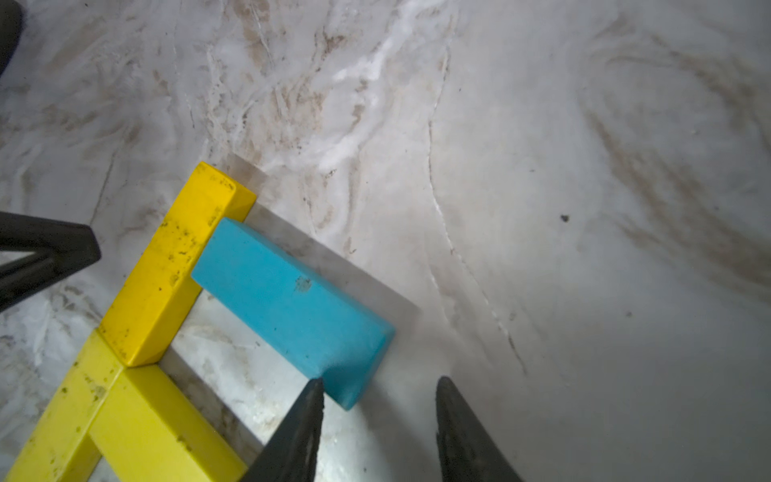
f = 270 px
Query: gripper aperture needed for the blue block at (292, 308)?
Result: 3.1 centimeters, roughly.
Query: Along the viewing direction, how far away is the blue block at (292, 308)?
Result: Roughly 10.4 centimeters from the viewpoint.
